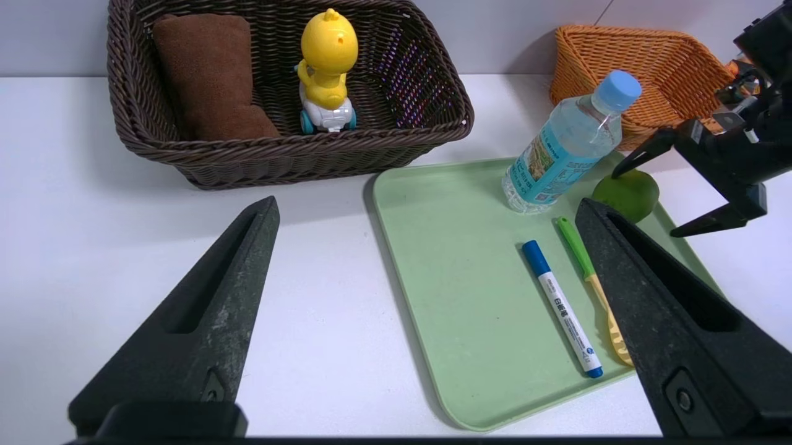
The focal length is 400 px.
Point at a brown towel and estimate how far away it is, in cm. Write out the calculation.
Pixel: (202, 41)
Edge pixels: (175, 88), (251, 67)
Apparent size = √((251 - 175)² + (88 - 67)²) = 79 px
Physical size ≈ 7.0 cm
Distance from the camera = focal length · physical size / apparent size = 400 · 7.0 / 79 = 35.4 cm
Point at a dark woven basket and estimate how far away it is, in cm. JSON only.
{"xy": [411, 101], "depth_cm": 46.1}
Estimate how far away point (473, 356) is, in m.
0.363
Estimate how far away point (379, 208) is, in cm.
41.0
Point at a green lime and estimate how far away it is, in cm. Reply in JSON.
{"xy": [628, 192], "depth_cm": 44.3}
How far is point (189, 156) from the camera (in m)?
0.288
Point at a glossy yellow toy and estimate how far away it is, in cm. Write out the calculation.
Pixel: (328, 34)
Edge pixels: (301, 52), (352, 65)
Apparent size = √((352 - 301)² + (65 - 52)²) = 53 px
Physical size ≈ 4.8 cm
Distance from the camera = focal length · physical size / apparent size = 400 · 4.8 / 53 = 36.2 cm
